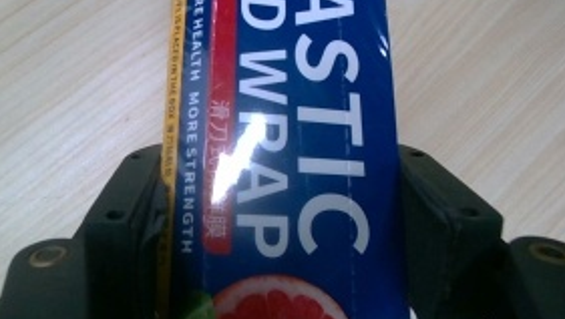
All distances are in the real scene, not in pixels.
Prompt: distance from point (350, 137) to point (175, 191)?
Response: My estimate is 38 mm.

Prompt: What's the as-the-crow-flies distance from point (276, 189) to point (312, 315)?
Response: Close to 24 mm.

Prompt: Has point (175, 191) got more than 130 mm of space between it and the camera?
Response: no

Prompt: What is the distance between point (278, 223) and point (107, 301), measured point to point?
Response: Around 34 mm, point to point.

Prompt: Give me the depth of point (411, 283).
Response: Maybe 89 mm.

Prompt: For this photo, is point (107, 301) or point (350, 137) closer to the camera?
Response: Going with point (107, 301).

Prompt: How far from the camera would you say point (312, 315) is?
Response: 81 mm or so.

Prompt: what is distance of point (278, 223) to the camera
Response: Depth: 84 mm.

